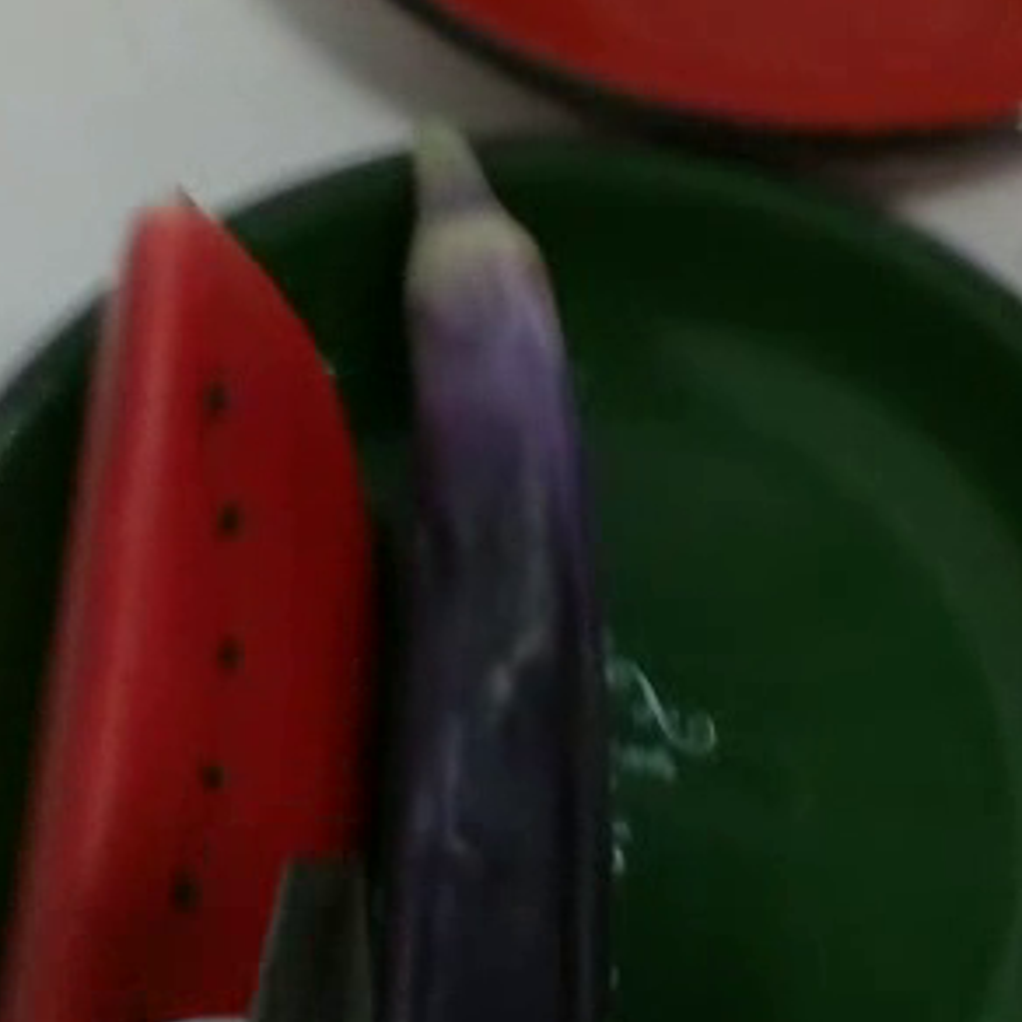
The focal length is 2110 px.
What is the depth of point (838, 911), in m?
0.335
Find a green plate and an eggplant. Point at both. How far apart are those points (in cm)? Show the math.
Green plate: pixel (953, 803), depth ≈ 33.7 cm
Eggplant: pixel (495, 848), depth ≈ 29.6 cm
Difference across the image ≈ 7.3 cm
Depth difference = 33.7 - 29.6 = 4.1 cm
Total distance = √(difference across the image² + depth difference²) = √(7.3² + 4.1²) = 8.4 cm
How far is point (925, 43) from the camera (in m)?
0.367
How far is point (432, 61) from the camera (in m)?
0.379
